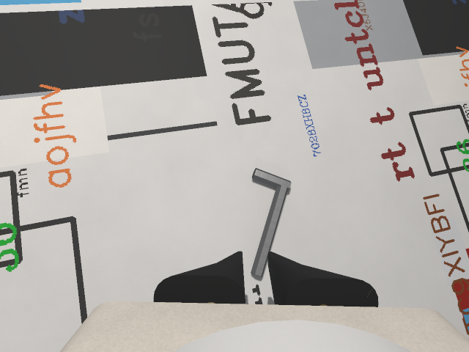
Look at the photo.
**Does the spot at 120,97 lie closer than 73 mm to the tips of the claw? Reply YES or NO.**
NO

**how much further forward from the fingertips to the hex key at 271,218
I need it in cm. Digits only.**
5.8

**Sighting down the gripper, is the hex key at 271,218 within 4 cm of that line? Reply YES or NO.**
YES

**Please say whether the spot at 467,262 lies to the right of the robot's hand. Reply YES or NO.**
YES

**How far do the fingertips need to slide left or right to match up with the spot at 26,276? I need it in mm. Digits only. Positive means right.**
-137

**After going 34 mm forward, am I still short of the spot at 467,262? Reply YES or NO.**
YES

